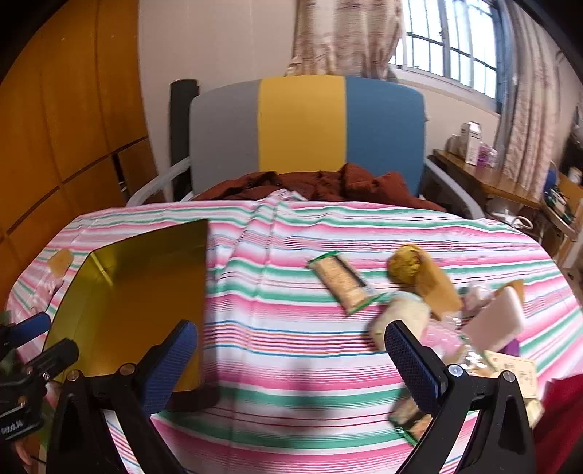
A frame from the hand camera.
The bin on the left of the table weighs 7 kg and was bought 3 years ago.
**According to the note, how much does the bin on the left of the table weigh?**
7 kg

**Find the depth of the spot at 431,288. In cm, please.**
23.4

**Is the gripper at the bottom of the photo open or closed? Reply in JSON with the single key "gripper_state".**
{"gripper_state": "open"}

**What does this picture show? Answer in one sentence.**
It shows black gripper fingers in front of a table with a striped cloth, an empty bin and an assortment of small packaged items in a home-like room.

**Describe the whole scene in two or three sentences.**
A table covered with a striped cloth in pink, green, white and dark tones holds an open, empty bin on the left and a scattered group of packets and other small items on the right. Black gripper fingers reach in from the bottom of the view. Behind the table are a grey, yellow and blue panel, wooden cabinets, a curtained window and a wooden side table.

